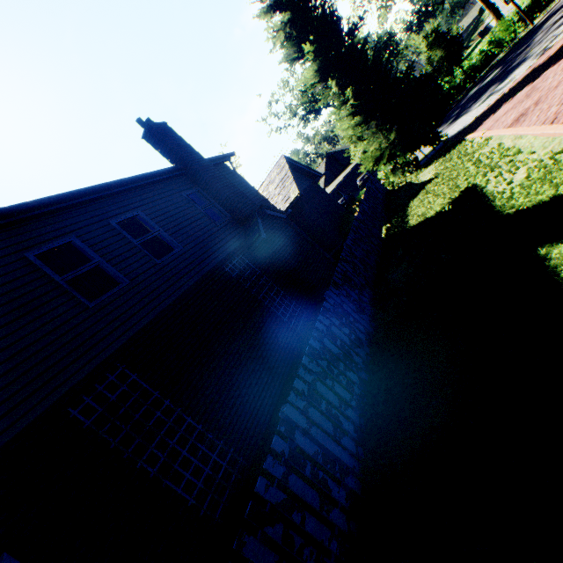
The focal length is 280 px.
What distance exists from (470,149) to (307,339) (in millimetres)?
9305

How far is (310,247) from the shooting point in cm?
1152

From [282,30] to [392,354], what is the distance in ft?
63.8

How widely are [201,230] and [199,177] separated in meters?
2.38

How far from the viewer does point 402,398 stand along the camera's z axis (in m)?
3.64

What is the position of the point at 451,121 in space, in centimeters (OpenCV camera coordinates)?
(1374, -1289, 2272)

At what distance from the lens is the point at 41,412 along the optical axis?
14.1 ft

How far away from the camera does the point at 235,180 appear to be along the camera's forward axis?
12391 mm

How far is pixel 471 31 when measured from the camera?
6519 cm

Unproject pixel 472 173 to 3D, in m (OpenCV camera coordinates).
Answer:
(5.08, -2.86, 7.47)

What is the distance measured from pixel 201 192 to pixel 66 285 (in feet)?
19.5

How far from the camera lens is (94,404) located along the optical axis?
470 cm

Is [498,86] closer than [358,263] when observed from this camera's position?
No

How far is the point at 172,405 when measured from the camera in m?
5.41

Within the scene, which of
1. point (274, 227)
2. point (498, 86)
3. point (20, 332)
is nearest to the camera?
point (20, 332)

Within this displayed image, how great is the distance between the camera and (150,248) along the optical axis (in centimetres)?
797

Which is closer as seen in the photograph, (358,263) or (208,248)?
(358,263)

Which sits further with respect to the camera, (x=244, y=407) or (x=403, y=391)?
(x=244, y=407)

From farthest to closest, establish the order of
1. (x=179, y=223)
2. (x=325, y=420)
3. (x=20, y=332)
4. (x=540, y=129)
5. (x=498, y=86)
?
(x=498, y=86) → (x=179, y=223) → (x=540, y=129) → (x=20, y=332) → (x=325, y=420)

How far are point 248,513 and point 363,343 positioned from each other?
10.9ft

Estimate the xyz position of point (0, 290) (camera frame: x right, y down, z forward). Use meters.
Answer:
(-4.88, 0.16, 4.89)

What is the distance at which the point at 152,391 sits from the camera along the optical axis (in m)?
5.34

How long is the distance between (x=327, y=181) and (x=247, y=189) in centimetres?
3798
